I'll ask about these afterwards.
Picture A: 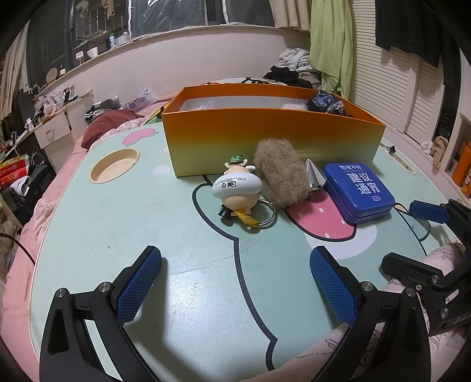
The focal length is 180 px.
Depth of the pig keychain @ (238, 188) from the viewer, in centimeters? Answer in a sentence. It's about 12.6 cm away.
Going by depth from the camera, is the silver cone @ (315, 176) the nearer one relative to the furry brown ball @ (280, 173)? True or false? False
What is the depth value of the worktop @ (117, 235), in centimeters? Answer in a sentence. It's about 14.2 cm away.
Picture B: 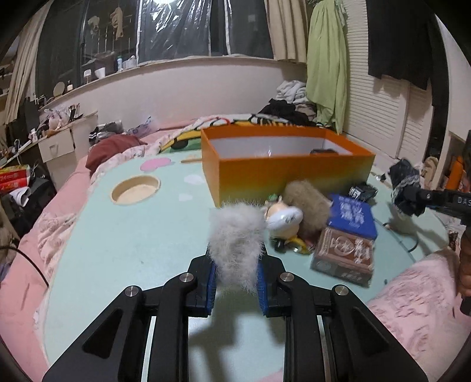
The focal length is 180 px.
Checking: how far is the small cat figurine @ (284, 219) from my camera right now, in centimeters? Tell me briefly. 15.8 cm.
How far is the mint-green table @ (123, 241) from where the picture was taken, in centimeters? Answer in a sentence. The camera is 18.0 cm from the mint-green table @ (123, 241).
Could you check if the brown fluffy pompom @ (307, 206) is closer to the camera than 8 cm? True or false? False
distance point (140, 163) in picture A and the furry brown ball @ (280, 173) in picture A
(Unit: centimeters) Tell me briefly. Looks like 18.8 cm.
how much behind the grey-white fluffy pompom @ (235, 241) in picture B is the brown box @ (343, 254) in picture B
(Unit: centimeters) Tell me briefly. Roughly 3.3 cm farther from the camera.
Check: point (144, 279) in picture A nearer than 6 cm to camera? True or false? False
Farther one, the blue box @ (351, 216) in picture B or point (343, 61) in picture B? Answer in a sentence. Point (343, 61) in picture B is deeper.
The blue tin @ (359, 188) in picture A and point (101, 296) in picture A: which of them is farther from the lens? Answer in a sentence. The blue tin @ (359, 188) in picture A is further.
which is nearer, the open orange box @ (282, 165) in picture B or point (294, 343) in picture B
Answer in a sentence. That would be point (294, 343) in picture B.
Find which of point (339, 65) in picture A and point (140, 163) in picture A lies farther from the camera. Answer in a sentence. I'd go with point (339, 65) in picture A.
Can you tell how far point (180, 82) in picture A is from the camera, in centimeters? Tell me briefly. Roughly 124.7 cm.
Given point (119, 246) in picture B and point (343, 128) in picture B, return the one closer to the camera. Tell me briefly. Should be point (119, 246) in picture B.
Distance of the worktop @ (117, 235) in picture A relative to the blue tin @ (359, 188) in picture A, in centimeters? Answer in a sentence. I'd say 23.3 cm.
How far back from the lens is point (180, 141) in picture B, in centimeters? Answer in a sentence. Its depth is about 40.0 cm.
